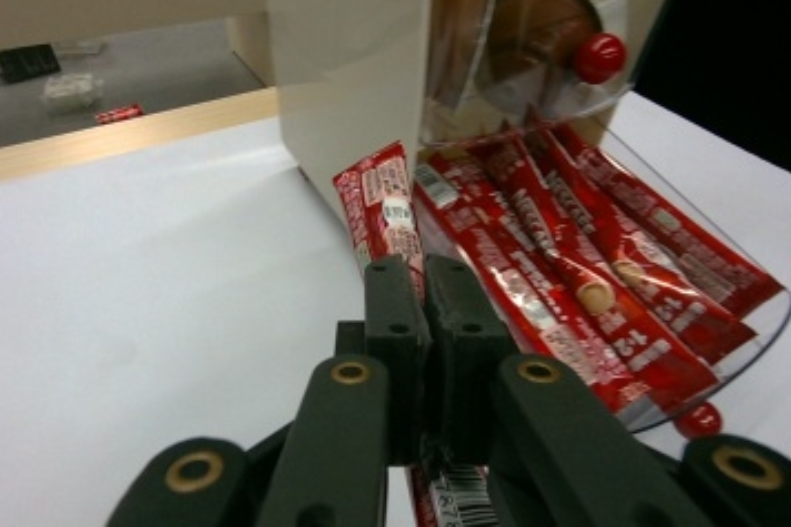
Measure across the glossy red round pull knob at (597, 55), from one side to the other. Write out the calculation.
Physical size ≈ 1.5 cm
Edge pixels: (588, 41), (612, 76)
Size in the image = √((612 − 588)² + (76 − 41)²) = 42 px
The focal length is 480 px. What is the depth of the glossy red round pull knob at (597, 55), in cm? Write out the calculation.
Depth = focal length × physical size / size in the image = 480 × 1.5 / 42 = 17.1 cm
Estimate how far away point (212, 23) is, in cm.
230.1
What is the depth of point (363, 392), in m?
0.07
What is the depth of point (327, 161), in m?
0.27
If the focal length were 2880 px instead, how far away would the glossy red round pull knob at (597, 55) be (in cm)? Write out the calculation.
Depth = focal length × physical size / size in the image = 2880 × 1.5 / 42 = 102.9 cm
